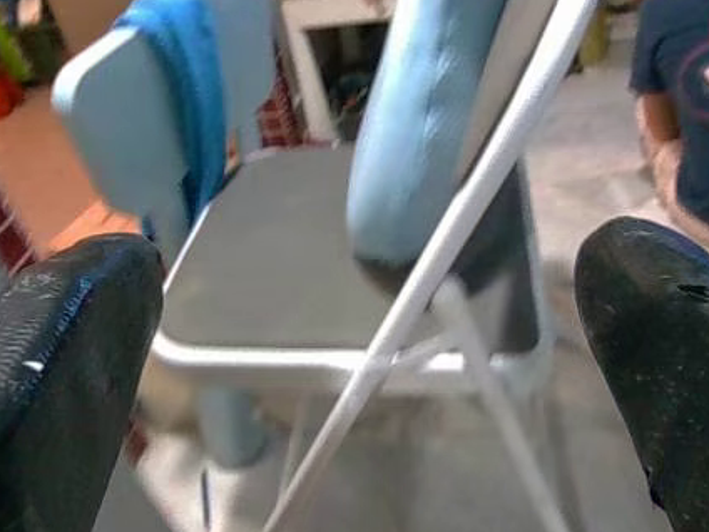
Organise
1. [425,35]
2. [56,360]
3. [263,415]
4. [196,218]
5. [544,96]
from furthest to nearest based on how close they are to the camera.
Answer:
[263,415] → [196,218] → [425,35] → [544,96] → [56,360]

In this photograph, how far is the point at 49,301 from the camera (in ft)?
0.232

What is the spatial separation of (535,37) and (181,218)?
549mm

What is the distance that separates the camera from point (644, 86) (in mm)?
1155

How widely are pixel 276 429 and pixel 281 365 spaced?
487 mm

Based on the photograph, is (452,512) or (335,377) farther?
(452,512)

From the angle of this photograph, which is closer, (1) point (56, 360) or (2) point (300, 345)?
(1) point (56, 360)

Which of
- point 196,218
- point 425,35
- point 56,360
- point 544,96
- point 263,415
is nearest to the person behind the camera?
point 56,360

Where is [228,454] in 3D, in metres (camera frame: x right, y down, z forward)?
(-0.186, 0.277, 1.010)

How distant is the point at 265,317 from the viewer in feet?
2.171

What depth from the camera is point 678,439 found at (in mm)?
79

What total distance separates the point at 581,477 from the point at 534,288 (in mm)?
403

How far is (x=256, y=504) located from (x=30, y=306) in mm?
977

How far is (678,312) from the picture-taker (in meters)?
0.076

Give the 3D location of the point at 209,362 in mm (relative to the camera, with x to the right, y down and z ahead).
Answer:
(-135, 90, 636)

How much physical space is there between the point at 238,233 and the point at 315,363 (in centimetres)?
23.4

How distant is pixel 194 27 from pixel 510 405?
1.693 feet

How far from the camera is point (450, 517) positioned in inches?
35.67

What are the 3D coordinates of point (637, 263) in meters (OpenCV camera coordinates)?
(0.036, 0.000, 0.087)

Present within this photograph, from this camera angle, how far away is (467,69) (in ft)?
1.643

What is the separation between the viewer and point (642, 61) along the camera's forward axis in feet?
3.717

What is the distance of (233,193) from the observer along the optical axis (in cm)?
84.3

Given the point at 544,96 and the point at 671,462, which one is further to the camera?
the point at 544,96
